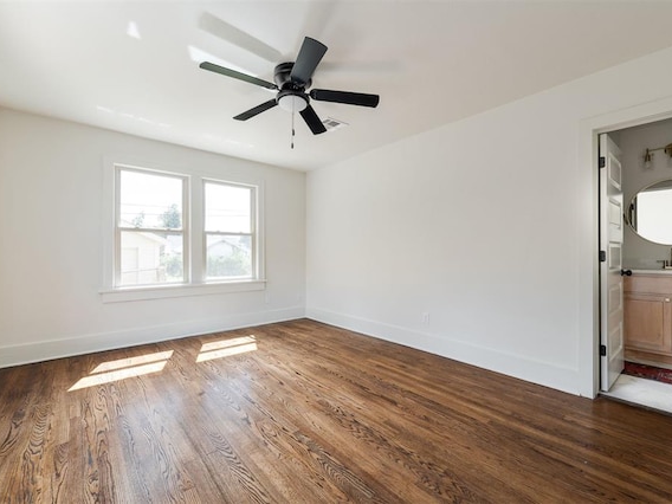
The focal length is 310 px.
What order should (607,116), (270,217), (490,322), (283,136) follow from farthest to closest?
(270,217)
(283,136)
(490,322)
(607,116)

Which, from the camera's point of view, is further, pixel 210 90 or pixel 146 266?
pixel 146 266

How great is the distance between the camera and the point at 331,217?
511 cm

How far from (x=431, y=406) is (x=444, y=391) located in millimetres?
326

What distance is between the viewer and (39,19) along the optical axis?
1.95 m

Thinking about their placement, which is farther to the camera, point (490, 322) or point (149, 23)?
point (490, 322)

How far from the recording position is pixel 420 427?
2106mm

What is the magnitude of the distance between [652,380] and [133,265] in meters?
5.65

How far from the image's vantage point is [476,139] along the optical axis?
327cm

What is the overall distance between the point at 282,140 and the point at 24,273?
3147 millimetres

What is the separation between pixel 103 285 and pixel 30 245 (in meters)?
0.78

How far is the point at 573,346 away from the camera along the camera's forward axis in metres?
2.63

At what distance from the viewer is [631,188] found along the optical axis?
3575 millimetres

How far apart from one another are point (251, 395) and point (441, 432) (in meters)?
1.48

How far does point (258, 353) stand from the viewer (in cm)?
363

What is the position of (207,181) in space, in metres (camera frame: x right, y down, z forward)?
(-1.89, -1.03, 4.59)

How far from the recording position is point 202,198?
4487 mm

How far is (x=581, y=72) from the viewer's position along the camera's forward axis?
8.23 ft

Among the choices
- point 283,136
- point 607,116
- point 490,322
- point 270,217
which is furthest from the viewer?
point 270,217

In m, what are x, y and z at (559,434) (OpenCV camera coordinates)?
(1.43, 1.17, 2.02)

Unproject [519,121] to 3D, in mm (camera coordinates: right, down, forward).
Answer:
(1720, -1224, 2944)

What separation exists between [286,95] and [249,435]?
2.40 metres
